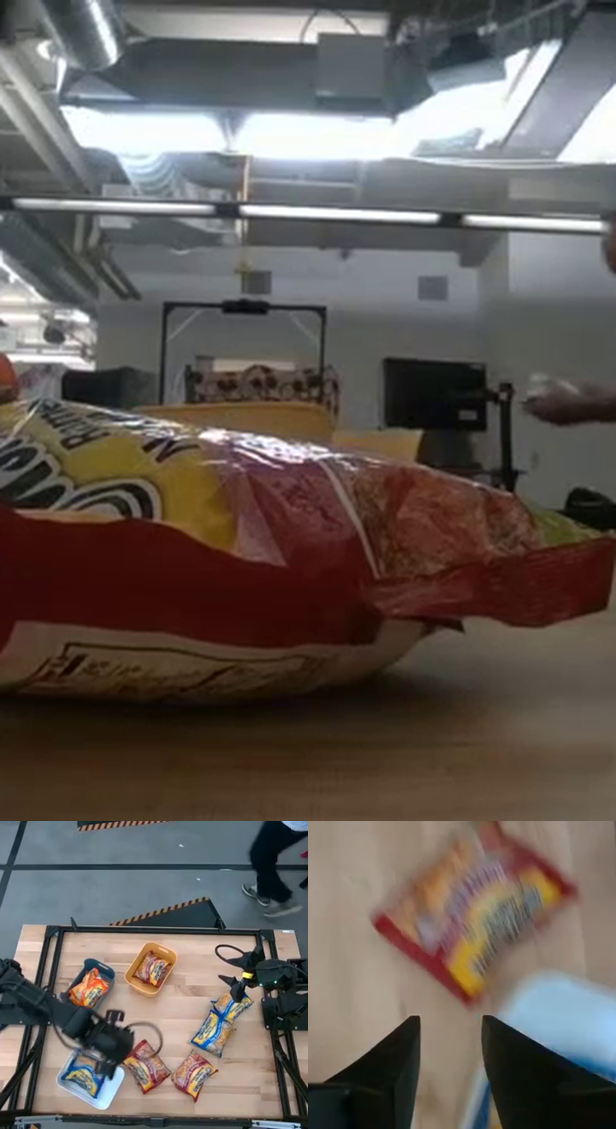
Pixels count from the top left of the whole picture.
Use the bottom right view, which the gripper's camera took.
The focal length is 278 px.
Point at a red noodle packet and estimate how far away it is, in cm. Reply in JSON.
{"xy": [477, 902], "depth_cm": 24.1}
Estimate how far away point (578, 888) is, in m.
0.271
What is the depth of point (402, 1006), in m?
0.283
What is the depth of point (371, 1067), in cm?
6.5
